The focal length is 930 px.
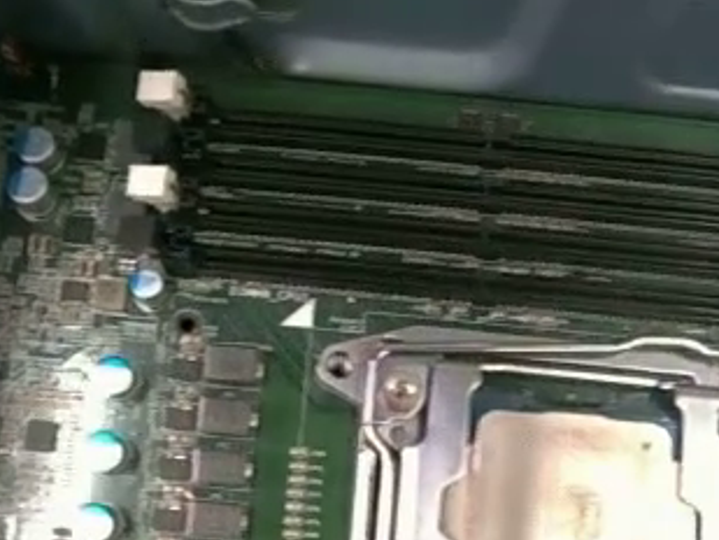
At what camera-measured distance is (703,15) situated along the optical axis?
17.8 centimetres

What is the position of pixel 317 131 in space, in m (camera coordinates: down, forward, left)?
(-0.029, 0.200, 0.009)

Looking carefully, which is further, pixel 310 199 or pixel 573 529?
pixel 310 199

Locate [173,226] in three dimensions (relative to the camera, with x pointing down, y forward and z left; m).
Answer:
(-0.008, 0.182, 0.037)

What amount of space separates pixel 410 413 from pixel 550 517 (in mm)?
33

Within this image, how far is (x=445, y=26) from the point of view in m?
0.194

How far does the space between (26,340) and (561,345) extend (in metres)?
0.110

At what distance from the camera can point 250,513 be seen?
179 mm

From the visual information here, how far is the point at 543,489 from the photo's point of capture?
6.97 inches

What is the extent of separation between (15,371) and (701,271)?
0.144 meters

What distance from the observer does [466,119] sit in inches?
8.07

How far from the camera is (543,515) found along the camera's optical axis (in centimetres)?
17.6

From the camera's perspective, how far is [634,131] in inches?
8.12

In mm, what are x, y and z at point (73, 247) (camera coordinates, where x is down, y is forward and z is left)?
(-5, 192, 60)

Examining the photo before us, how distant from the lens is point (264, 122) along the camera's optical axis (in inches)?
7.86

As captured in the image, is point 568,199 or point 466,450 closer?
point 466,450

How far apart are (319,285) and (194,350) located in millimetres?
29

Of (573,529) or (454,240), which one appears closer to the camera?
(573,529)

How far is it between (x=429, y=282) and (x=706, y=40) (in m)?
0.070

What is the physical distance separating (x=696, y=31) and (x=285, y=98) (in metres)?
0.083

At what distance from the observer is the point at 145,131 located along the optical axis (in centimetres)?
18.3
